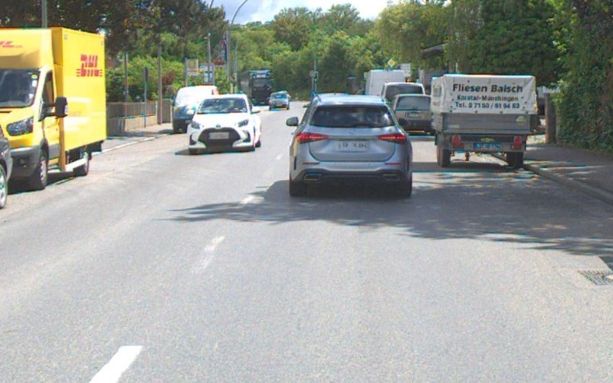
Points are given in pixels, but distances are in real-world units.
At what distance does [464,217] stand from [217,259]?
4.73m

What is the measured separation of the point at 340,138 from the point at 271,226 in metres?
3.19

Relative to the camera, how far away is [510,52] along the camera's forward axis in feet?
137

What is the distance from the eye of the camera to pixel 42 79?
2208 centimetres

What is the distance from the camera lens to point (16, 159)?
741 inches

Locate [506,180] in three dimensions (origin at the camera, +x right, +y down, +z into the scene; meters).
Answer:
(3.47, -0.18, 21.67)

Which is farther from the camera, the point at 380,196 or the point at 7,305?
the point at 380,196

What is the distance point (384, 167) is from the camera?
17202mm

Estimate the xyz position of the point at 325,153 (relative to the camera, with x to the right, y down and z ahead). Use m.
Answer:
(0.27, -0.49, 17.24)

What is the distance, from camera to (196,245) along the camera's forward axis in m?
12.7

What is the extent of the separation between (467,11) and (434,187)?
24.2m

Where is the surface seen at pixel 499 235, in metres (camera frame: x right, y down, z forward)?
(2.09, 0.45, 13.60)

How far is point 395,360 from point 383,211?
8.97 metres

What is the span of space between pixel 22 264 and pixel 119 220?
3824 millimetres

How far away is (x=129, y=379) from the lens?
686 cm

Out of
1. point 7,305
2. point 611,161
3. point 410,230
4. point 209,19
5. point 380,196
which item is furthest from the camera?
point 209,19

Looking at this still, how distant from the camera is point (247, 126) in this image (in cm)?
3315

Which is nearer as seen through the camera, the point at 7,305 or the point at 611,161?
the point at 7,305

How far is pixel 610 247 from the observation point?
12.7 meters

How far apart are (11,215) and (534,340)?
10.6 m

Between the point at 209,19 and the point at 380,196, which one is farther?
the point at 209,19

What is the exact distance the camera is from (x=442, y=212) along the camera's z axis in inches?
639

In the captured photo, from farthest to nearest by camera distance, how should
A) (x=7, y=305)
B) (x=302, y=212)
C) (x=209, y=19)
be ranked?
(x=209, y=19) → (x=302, y=212) → (x=7, y=305)
